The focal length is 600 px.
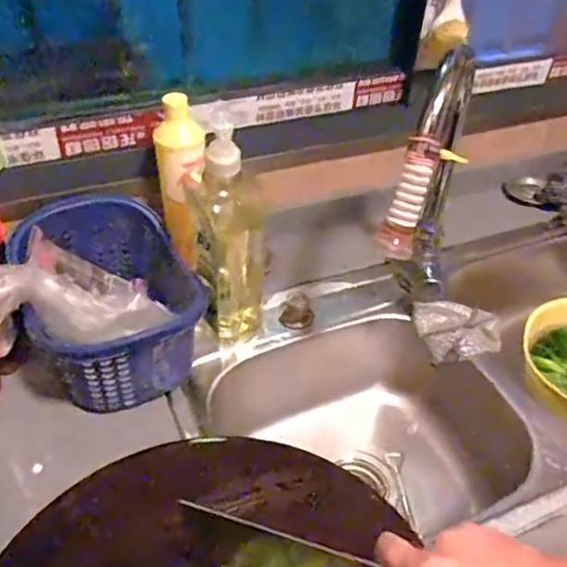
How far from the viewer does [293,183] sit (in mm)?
867

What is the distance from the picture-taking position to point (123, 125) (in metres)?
0.738

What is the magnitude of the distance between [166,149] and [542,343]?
0.591 m

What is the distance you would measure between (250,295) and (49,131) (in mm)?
307

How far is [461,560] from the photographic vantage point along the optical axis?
0.348 m

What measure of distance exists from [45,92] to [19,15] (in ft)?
0.268

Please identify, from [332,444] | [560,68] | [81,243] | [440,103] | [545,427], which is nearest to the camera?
[440,103]

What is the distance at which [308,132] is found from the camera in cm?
84.0

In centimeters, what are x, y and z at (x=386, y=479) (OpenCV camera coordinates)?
(13.5, 25.7, 78.6)

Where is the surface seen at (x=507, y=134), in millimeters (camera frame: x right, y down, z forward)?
(359, -239, 960)

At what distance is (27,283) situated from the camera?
1.803ft

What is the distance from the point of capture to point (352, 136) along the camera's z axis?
2.840 feet

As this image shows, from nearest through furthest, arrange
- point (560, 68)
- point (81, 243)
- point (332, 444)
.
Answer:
point (81, 243)
point (332, 444)
point (560, 68)

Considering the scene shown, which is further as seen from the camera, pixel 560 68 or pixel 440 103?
pixel 560 68

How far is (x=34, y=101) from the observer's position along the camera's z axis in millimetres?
682

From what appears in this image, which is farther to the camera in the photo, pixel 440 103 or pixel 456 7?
pixel 456 7

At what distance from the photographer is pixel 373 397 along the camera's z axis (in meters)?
0.860

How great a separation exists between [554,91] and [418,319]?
0.444 m

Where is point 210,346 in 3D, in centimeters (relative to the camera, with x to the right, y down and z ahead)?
(-9.1, 7.8, 74.6)

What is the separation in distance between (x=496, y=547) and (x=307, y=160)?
0.611 metres

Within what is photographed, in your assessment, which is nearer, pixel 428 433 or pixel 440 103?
pixel 440 103

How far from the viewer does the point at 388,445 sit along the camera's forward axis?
0.817 m

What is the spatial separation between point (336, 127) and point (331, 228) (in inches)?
5.82
